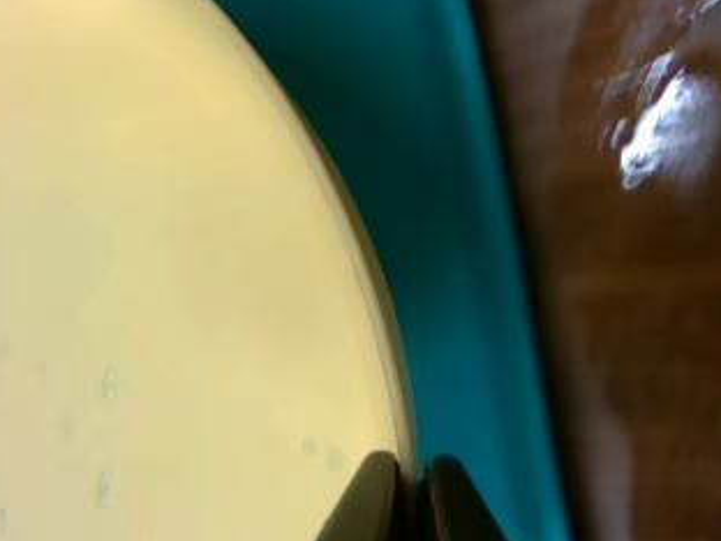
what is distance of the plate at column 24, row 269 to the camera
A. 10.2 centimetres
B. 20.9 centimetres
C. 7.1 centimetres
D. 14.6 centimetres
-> D
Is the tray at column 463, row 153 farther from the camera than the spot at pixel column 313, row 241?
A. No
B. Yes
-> B
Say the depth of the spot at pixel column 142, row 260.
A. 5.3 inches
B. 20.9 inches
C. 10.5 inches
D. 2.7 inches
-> A
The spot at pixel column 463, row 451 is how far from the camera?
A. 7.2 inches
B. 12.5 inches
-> A
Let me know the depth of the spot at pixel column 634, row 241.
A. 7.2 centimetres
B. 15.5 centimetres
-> B
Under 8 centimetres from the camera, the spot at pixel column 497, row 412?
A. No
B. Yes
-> A
